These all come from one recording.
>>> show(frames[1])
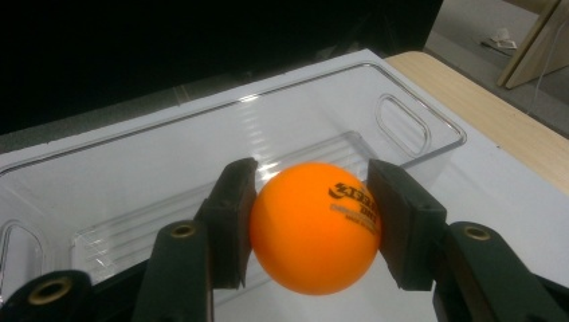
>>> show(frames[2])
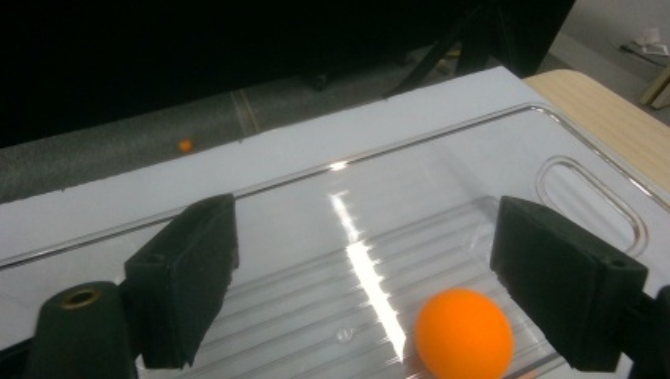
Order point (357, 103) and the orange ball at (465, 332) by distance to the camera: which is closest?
orange ball at (465, 332)
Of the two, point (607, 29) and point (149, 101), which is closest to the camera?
point (149, 101)
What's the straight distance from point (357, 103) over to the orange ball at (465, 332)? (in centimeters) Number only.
122.8
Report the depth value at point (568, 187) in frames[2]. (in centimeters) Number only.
22.8
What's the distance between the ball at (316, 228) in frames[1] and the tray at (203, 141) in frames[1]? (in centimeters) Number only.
15.6
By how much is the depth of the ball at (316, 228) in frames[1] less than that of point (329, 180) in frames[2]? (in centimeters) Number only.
8.3
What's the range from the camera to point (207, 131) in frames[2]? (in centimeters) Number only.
120.4
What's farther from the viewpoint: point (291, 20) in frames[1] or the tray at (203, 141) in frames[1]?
point (291, 20) in frames[1]
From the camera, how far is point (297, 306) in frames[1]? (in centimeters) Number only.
18.0
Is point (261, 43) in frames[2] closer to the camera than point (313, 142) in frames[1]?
no
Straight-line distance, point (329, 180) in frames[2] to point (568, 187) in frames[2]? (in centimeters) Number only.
17.3
